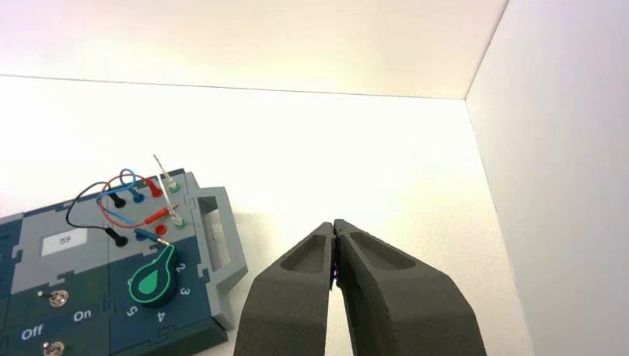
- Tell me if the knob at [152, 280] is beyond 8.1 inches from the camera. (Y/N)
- Y
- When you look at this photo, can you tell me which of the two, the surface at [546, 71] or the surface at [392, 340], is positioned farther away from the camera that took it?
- the surface at [546, 71]
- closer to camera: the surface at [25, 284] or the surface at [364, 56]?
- the surface at [25, 284]
